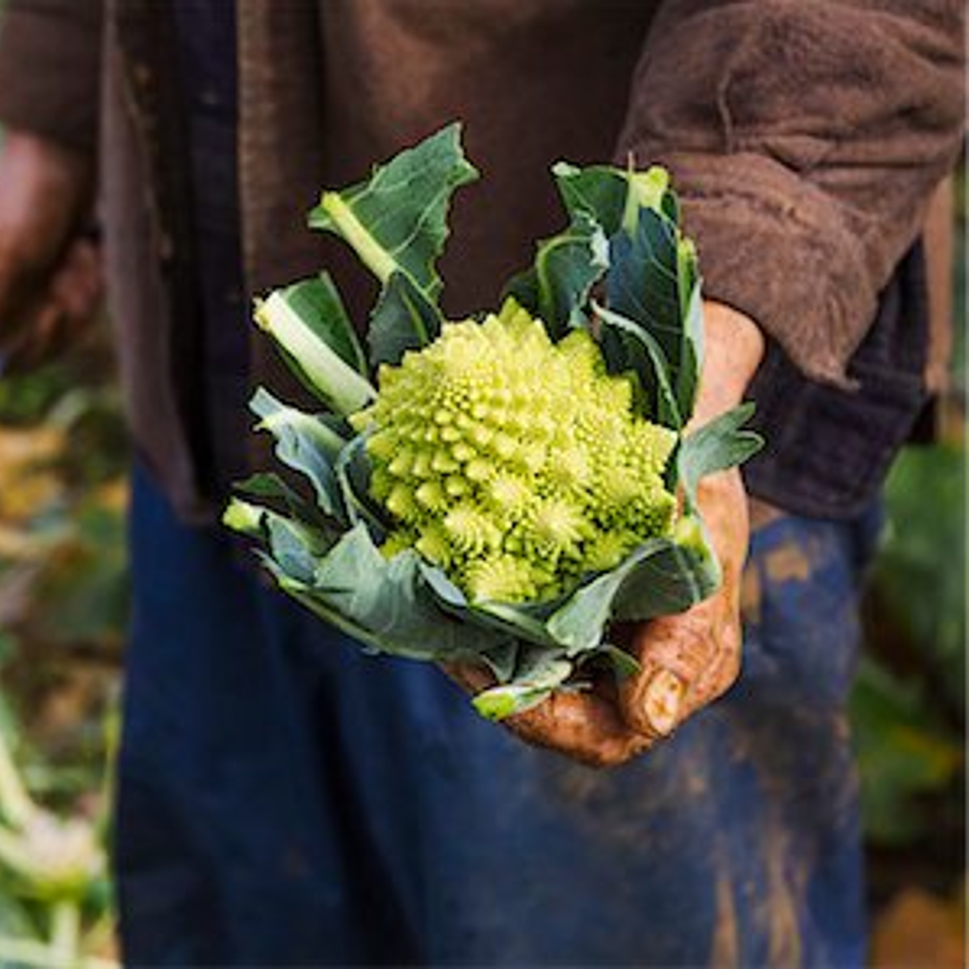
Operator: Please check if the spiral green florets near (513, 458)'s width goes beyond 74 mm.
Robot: yes
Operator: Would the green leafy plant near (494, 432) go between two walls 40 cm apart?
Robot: yes
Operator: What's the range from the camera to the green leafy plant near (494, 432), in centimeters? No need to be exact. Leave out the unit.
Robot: 103
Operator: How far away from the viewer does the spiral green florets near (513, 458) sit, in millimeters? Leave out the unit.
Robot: 1039
